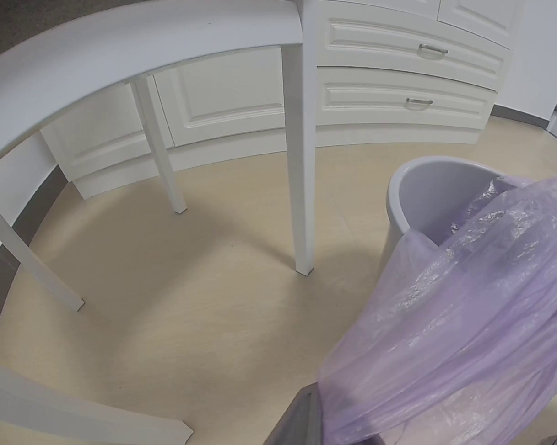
Looking at the surface at x=225, y=331 and the surface at x=229, y=270, the one further back is the surface at x=229, y=270.
The vector from the surface at x=229, y=270 to the surface at x=157, y=91 has a length of 533 mm.
The distance from the camera to the surface at x=208, y=201 is 628 mm.
The distance between the lens and the surface at x=245, y=200 is 613 mm.
Of the surface at x=111, y=224 and the surface at x=244, y=250, the camera is farther from the surface at x=111, y=224.
